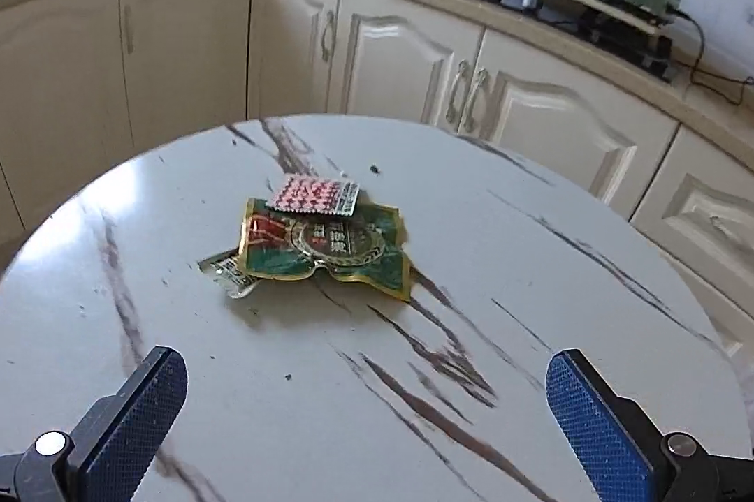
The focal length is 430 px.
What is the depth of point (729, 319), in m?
0.576
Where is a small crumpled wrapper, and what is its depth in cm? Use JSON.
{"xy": [226, 274], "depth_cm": 24.9}
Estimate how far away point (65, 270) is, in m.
0.239
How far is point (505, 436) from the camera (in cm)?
20.4
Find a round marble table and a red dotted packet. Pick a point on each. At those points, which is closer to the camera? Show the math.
Round marble table: pixel (298, 477), depth ≈ 17.5 cm
Red dotted packet: pixel (313, 196), depth ≈ 31.7 cm
Comparison: 17.5 < 31.7
Answer: round marble table
